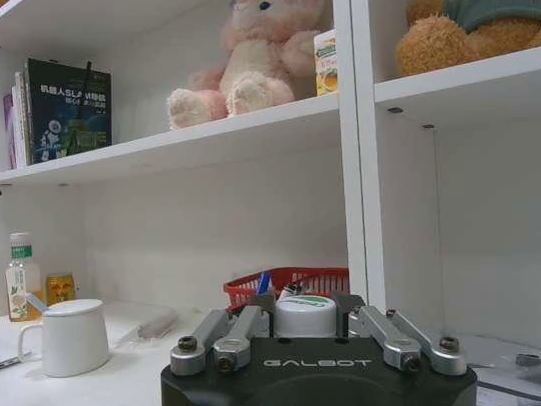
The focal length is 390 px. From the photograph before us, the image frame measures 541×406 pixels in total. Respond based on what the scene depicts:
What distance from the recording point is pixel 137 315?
2.962 ft

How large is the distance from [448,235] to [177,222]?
59.4 centimetres

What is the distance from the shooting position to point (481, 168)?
539mm

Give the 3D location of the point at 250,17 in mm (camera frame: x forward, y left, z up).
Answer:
(611, 31, 286)

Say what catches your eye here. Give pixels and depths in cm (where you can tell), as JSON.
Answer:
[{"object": "bottle", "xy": [304, 321]}, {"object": "white mug", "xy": [71, 338], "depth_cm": 58.0}]

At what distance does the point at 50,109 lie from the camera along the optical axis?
3.108 ft

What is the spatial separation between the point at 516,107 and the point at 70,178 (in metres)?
0.931

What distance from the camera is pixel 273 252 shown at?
2.485 ft

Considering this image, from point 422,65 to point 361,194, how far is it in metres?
0.134

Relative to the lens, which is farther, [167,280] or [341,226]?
[167,280]

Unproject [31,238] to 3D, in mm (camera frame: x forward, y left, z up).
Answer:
(1046, 630, -94)

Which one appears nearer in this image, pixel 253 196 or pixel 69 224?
pixel 253 196

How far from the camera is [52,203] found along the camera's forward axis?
3.593 ft

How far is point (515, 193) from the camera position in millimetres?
516

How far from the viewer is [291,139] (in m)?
0.579

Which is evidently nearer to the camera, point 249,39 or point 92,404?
point 92,404

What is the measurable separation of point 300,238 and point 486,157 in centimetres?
33.4

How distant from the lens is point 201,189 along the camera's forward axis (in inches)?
34.15
